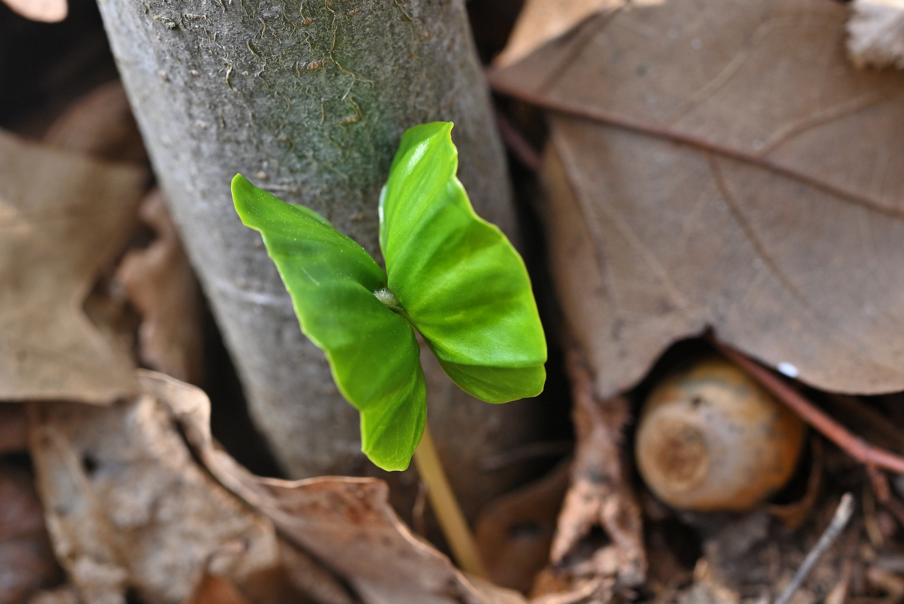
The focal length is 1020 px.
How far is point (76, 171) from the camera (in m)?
0.165
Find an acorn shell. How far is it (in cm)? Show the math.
Location: (716, 439)
Opposite edges: (638, 432), (801, 449)
Span in the image = sqrt((801 - 638)^2 + (449 - 432)^2) = 164 px
Physical span ≈ 2.3 cm
Distance = focal length * physical span / span in the image = 1020 * 2.3 / 164 = 14.3 cm
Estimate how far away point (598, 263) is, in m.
0.147
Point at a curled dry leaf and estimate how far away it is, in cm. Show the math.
Location: (599, 486)
Opposite edges: (576, 351), (608, 575)
Span in the image = sqrt((608 - 576)^2 + (575 - 351)^2) = 226 px
Physical span ≈ 3.3 cm
Distance = focal length * physical span / span in the image = 1020 * 3.3 / 226 = 14.9 cm
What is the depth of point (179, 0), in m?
0.106
